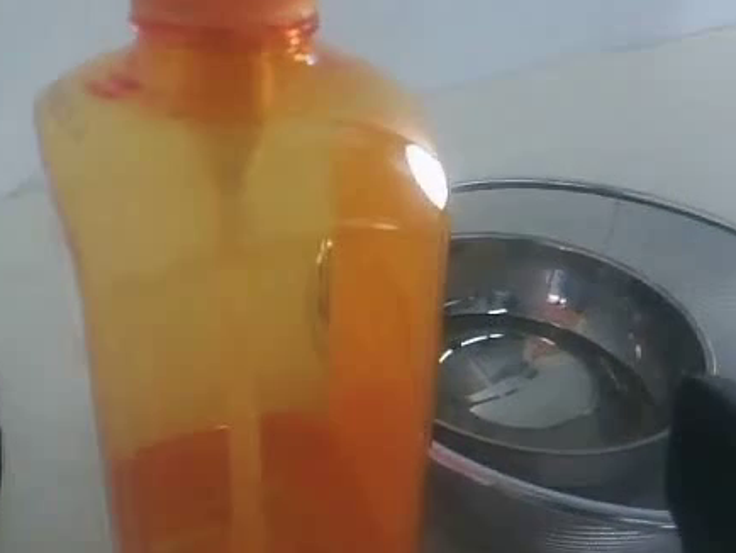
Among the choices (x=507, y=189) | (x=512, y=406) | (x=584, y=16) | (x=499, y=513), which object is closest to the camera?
(x=499, y=513)

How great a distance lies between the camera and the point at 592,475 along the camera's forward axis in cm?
28.3

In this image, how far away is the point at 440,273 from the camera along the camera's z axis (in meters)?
0.363

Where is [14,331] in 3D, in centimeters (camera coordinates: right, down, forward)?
(-18.1, 2.8, 43.0)

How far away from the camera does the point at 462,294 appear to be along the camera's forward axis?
0.387m

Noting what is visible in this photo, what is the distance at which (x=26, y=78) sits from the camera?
0.521 meters

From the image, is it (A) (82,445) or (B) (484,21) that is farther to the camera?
(B) (484,21)

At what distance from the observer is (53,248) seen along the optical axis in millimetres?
500

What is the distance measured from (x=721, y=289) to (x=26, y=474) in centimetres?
30.7

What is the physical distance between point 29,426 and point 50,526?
0.199ft

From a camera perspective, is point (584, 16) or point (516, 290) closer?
point (516, 290)

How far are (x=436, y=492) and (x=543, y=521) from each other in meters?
0.045

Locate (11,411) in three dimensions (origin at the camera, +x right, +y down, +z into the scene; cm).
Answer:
(-16.1, 6.0, 38.0)

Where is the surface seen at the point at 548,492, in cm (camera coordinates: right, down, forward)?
(5.2, 6.2, 24.8)

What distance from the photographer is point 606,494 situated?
0.293 meters

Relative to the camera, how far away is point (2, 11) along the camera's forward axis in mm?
493

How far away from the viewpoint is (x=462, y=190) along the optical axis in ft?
1.361

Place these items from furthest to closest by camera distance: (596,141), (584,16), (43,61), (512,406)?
(584,16) → (596,141) → (43,61) → (512,406)

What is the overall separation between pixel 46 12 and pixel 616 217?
361 millimetres

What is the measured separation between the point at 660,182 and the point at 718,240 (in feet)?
0.670

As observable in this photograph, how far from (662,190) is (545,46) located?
0.274m

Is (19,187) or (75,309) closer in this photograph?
(75,309)

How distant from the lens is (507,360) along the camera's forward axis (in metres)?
0.365
